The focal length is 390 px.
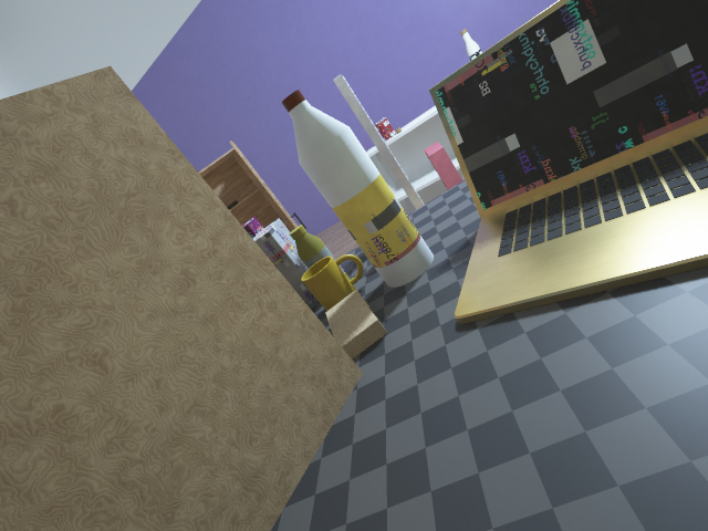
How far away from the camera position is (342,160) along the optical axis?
1.707 ft

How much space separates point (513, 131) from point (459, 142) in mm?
78

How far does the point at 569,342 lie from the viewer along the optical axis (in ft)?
1.031

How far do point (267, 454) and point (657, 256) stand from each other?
0.378 metres

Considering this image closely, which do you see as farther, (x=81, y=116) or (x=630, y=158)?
(x=630, y=158)

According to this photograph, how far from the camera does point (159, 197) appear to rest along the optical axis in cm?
34.5

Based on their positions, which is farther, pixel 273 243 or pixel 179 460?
pixel 273 243

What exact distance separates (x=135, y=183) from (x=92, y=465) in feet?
0.723

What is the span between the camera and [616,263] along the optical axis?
33.6 centimetres

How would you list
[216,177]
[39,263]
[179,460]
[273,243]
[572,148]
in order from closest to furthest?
[39,263] → [179,460] → [572,148] → [273,243] → [216,177]

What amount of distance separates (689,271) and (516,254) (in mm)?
163

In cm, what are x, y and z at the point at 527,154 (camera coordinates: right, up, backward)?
(23.9, 15.3, -53.2)

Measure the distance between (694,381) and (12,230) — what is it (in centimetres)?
45.7

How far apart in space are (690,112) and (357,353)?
0.471m

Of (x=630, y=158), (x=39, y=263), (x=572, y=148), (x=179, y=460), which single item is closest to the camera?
(x=39, y=263)

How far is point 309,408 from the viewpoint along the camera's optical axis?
0.399 meters

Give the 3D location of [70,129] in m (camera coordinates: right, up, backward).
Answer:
(-0.227, 0.108, -0.309)

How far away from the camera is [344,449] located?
0.371 m

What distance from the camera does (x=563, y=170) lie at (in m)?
0.511

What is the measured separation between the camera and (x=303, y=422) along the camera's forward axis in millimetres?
391

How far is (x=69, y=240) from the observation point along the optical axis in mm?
292

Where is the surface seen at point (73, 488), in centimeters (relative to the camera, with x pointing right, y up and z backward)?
(-19.0, -15.1, -26.1)

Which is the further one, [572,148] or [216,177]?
[216,177]
